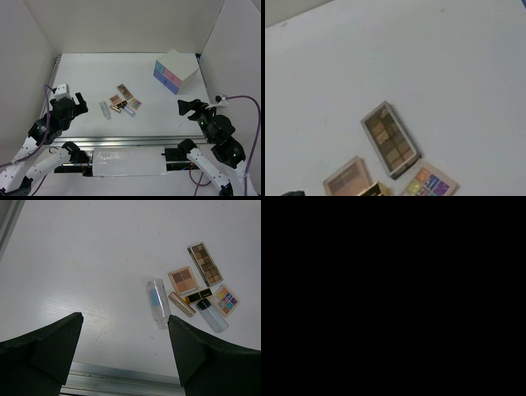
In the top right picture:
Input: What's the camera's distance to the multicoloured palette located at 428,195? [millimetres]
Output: 554 mm
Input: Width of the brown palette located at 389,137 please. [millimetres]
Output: 51 mm
